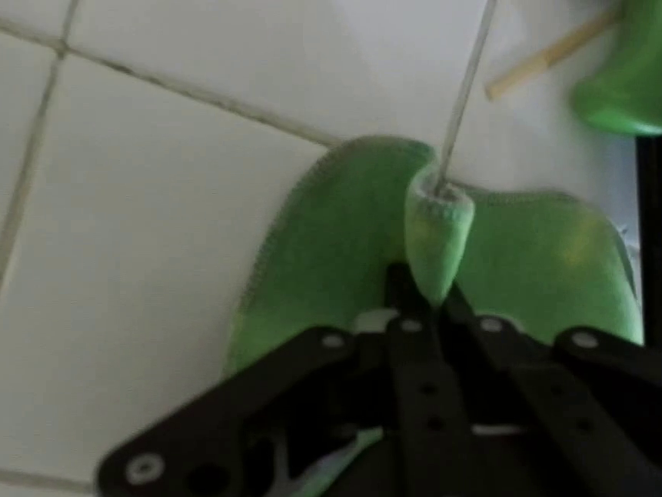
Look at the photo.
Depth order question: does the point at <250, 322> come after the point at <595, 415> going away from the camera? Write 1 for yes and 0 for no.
1
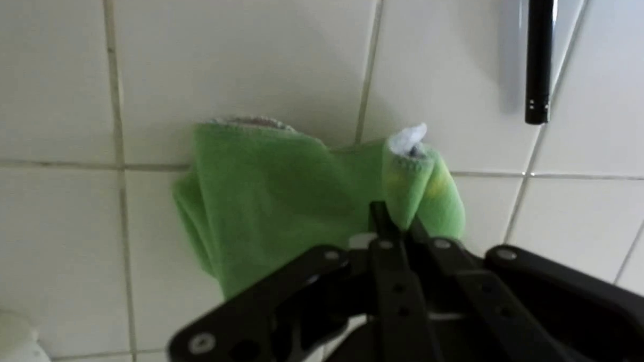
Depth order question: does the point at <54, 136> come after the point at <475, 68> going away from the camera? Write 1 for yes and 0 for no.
0
